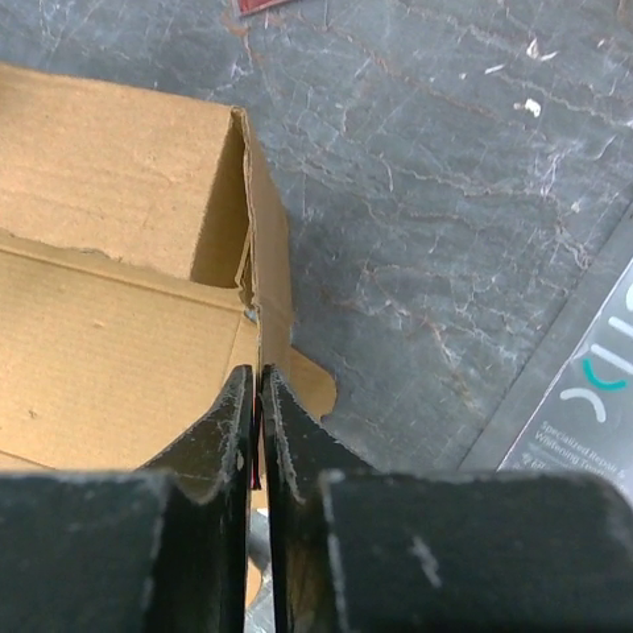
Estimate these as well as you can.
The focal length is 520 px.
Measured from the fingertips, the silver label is 11.7 cm away.
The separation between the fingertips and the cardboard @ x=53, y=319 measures 13.1 cm.
